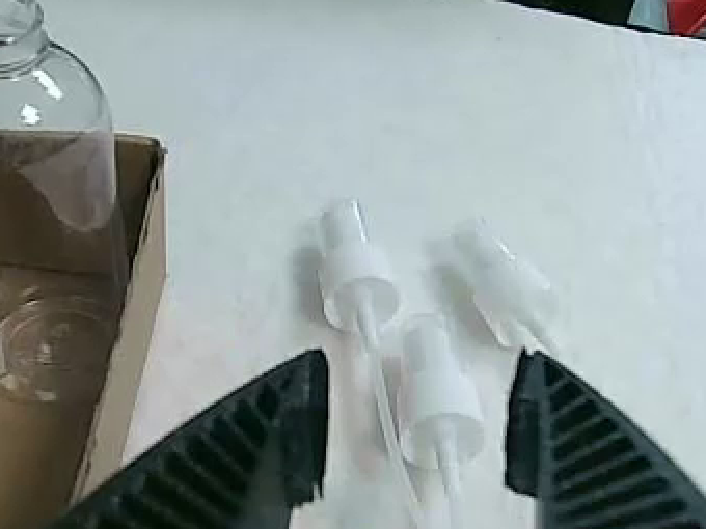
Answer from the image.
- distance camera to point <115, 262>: 25 centimeters.
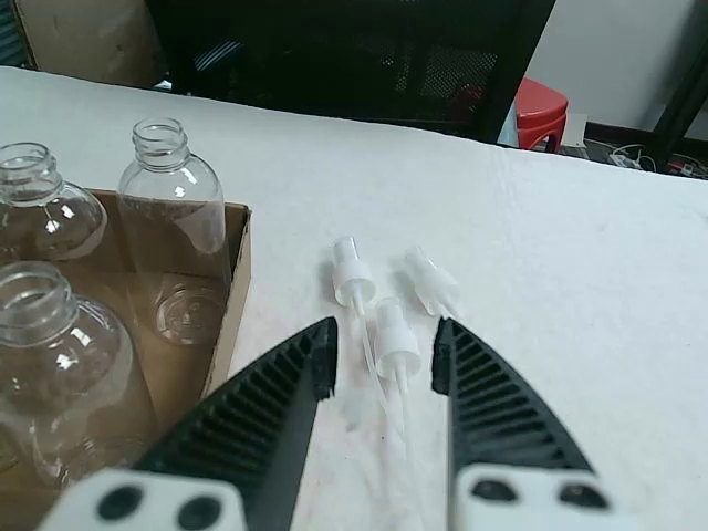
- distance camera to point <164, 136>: 21 centimeters.
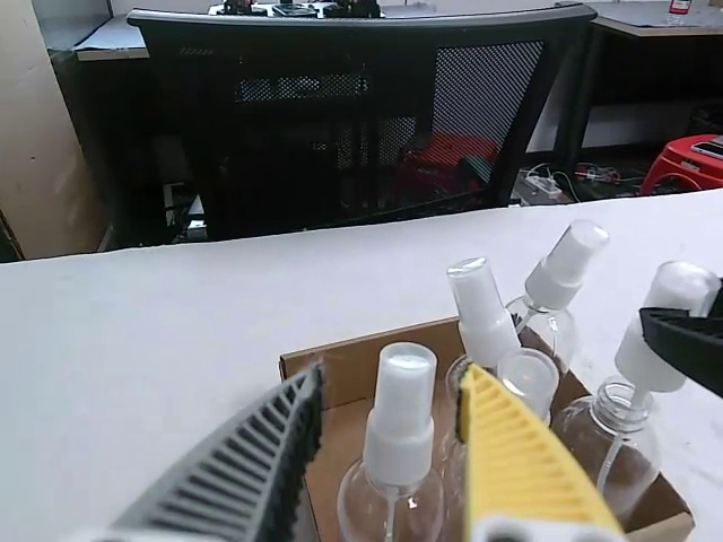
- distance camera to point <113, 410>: 30 centimeters.
